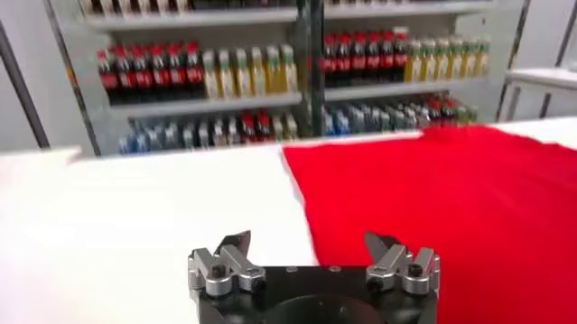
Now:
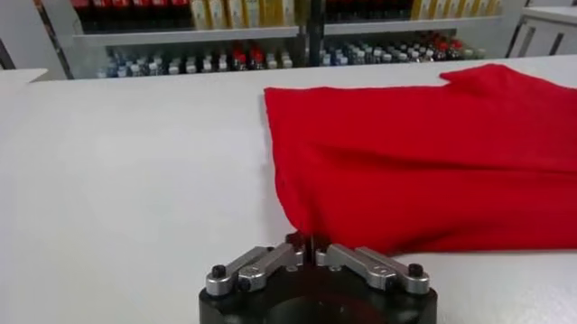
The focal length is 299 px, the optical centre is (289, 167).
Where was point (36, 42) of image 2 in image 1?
[68, 115]
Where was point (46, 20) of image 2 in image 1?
[79, 97]
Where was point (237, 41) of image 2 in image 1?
[246, 109]
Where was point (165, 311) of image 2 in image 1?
out of view
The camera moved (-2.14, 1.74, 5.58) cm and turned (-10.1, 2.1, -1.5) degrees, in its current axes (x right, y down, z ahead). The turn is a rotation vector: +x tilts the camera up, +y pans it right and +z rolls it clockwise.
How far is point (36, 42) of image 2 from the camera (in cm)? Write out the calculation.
Same point in image 1: (68, 115)
Lens distortion: small
With the camera's turn undone = (68, 115) rotated by (10.1, -2.1, 1.5) degrees = (41, 49)
Parallax in y = 49 - 42 = 7 px, too small to triangulate
Depth by eye ≈ 169.1 cm
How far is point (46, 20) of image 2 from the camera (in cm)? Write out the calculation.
Same point in image 1: (79, 97)
Lens distortion: small
With the camera's turn undone = (79, 97) rotated by (10.1, -2.1, 1.5) degrees = (51, 29)
Parallax in y = 29 - 20 = 9 px, too small to triangulate
Depth by eye ≈ 104.0 cm
